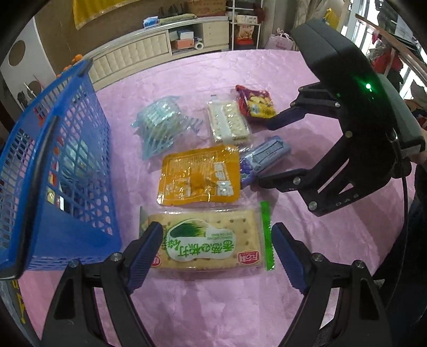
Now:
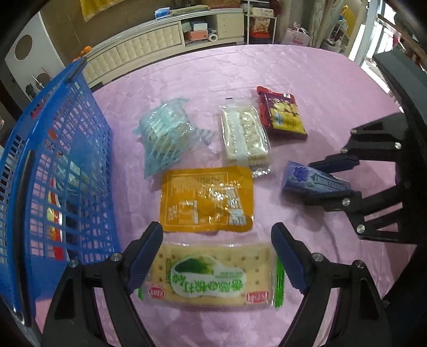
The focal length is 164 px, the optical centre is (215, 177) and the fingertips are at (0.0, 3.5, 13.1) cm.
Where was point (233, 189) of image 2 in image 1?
[221, 163]
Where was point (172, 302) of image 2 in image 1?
[167, 270]
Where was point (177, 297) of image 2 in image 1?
[172, 262]
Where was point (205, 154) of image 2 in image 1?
[195, 140]
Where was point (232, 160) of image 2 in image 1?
[219, 141]
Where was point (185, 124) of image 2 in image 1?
[178, 114]
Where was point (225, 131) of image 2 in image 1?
[212, 120]
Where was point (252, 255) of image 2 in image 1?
[239, 217]
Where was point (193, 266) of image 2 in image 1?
[187, 230]
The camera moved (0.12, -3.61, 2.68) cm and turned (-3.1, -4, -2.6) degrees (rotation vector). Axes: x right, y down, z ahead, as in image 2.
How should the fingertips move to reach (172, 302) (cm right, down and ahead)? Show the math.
Same point in image 1: (167, 270)
Lens distortion: too large to triangulate
Depth by eye ≈ 11.7 cm
Right of the camera ≈ -4.1 cm
Down from the camera ≈ 11.8 cm
From the fingertips = (right, down, depth) − fingertips = (-4.1, 11.8, 11.7) − (0.0, 3.5, 13.1) = (-4.1, 8.3, -1.4) cm
Is that point where the fingertips would close? no
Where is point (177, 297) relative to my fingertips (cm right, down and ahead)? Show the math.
Same point in image 1: (172, 262)
Lens distortion: too large to triangulate
Depth by eye ≈ 11.6 cm
Right of the camera ≈ -3.5 cm
Down from the camera ≈ 10.8 cm
From the fingertips = (right, down, depth) − fingertips = (-3.5, 10.8, 11.6) − (0.0, 3.5, 13.1) = (-3.5, 7.3, -1.5) cm
Is that point where the fingertips would close? no
